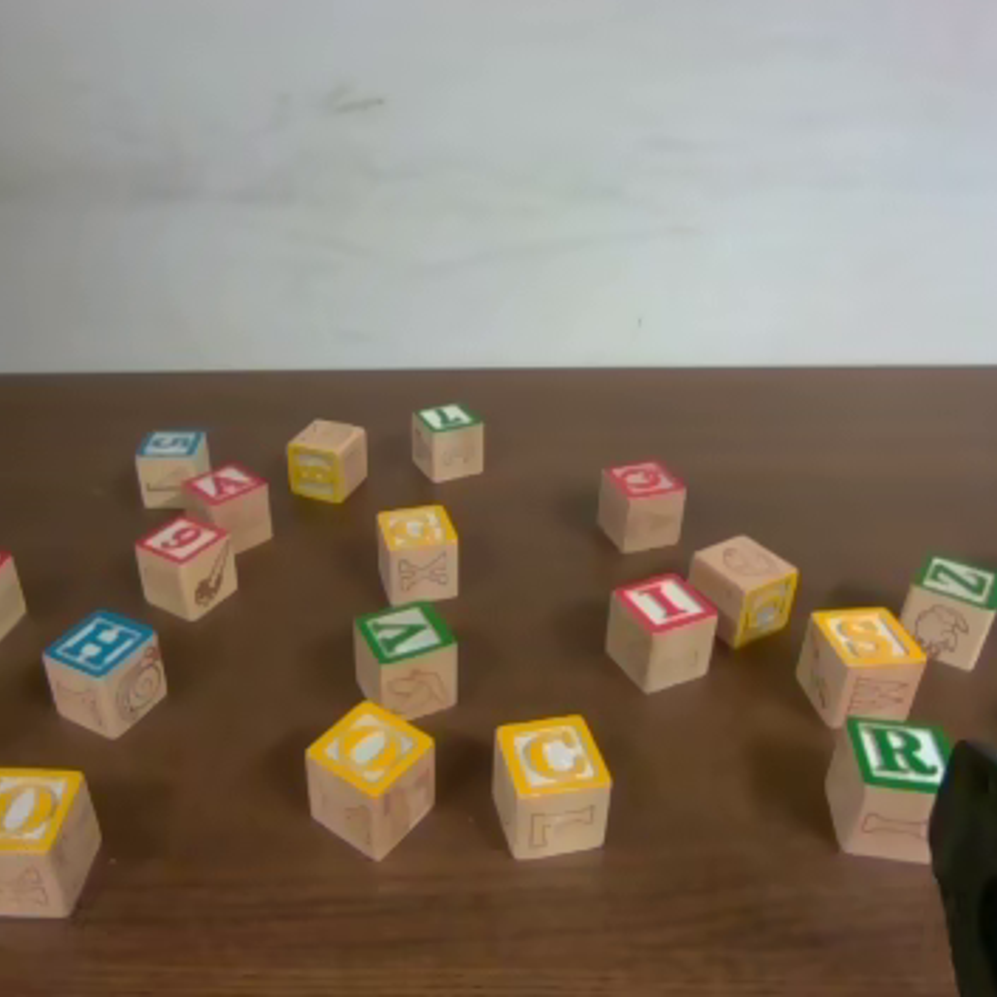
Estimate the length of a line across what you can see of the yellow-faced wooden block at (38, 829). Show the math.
Actual span ≈ 4.2 cm
Opposite edges: (33, 917), (42, 770)
Span in the image = √((42 - 33)² + (917 - 770)²) = 147 px
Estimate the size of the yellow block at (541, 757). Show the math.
Actual span ≈ 2.9 cm
Opposite edges: (507, 763), (596, 749)
Span in the image = √((596 - 507)² + (763 - 749)²) = 90 px
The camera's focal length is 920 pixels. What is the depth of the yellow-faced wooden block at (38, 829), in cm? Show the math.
Depth = focal length · actual span / span in the image = 920 · 4.2 / 147 = 26.3 cm
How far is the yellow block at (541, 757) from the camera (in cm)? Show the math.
Depth = focal length · actual span / span in the image = 920 · 2.9 / 90 = 29.6 cm
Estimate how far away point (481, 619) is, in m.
0.395
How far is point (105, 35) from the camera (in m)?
0.532
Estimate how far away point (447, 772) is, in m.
0.322
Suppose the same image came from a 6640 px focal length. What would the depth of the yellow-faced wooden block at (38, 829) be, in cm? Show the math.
Depth = focal length · actual span / span in the image = 6640 · 4.2 / 147 = 189.7 cm
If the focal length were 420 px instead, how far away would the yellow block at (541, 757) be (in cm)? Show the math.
Depth = focal length · actual span / span in the image = 420 · 2.9 / 90 = 13.5 cm
